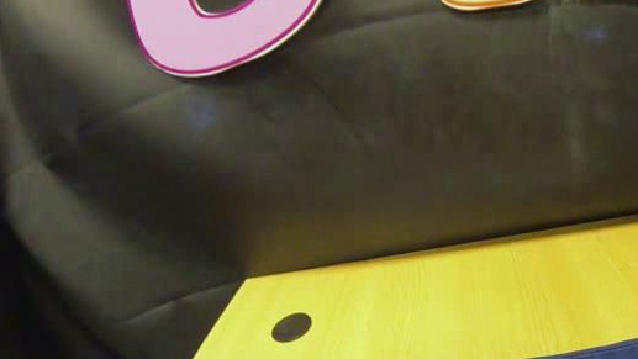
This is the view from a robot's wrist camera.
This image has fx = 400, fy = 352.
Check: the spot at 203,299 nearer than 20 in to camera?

No.

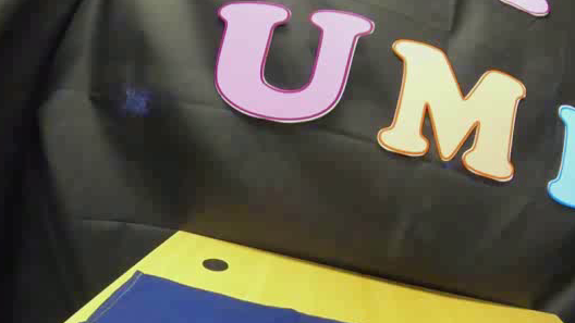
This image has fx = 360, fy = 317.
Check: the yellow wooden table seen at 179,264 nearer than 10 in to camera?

No.

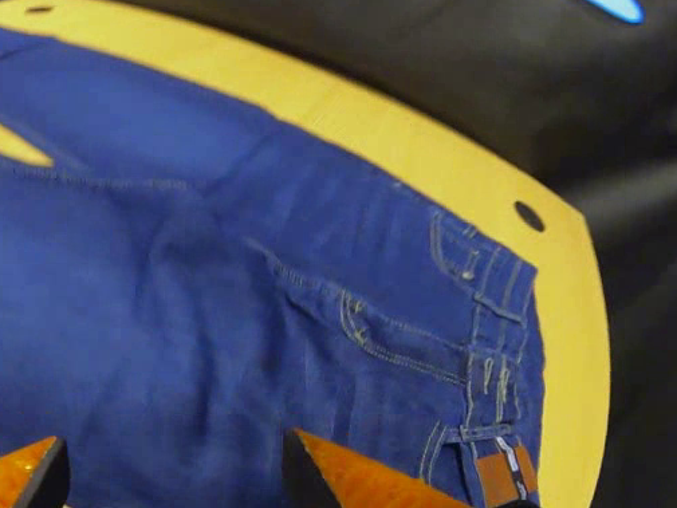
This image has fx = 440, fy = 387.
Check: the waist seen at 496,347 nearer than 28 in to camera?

Yes.

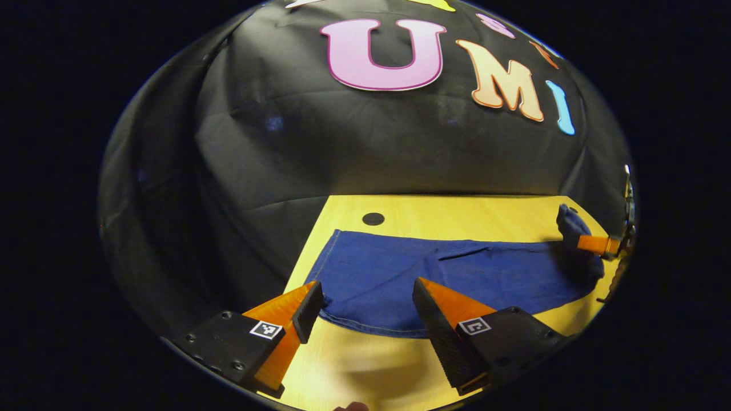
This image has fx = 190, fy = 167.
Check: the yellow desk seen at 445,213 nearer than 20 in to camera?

Yes.

